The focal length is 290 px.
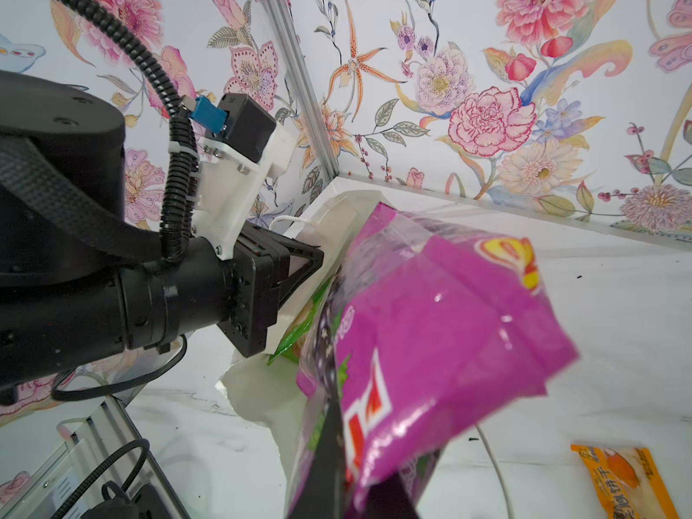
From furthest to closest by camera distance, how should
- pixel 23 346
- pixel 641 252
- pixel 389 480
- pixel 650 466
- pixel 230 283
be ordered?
pixel 641 252
pixel 650 466
pixel 230 283
pixel 23 346
pixel 389 480

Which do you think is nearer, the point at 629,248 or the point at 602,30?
the point at 602,30

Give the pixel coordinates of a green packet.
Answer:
[300,332]

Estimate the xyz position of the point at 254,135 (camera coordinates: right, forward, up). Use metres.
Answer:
(-0.056, 0.176, 0.072)

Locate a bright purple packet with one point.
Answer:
[440, 323]

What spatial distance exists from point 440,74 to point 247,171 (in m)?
0.52

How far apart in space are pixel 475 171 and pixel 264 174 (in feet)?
1.91

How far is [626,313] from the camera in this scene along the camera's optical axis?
1.419ft

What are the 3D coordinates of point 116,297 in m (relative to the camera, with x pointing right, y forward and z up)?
(-0.113, 0.146, -0.017)

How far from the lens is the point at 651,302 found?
432 millimetres

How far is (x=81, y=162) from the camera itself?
0.347ft

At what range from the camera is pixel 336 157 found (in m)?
0.87

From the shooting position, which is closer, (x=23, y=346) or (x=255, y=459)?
(x=23, y=346)

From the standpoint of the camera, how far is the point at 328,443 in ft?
0.24

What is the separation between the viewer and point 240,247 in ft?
0.60

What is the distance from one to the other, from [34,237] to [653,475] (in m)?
0.54

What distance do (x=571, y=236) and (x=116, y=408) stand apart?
910mm

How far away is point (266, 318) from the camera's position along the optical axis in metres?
0.19

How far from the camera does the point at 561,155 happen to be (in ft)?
1.71
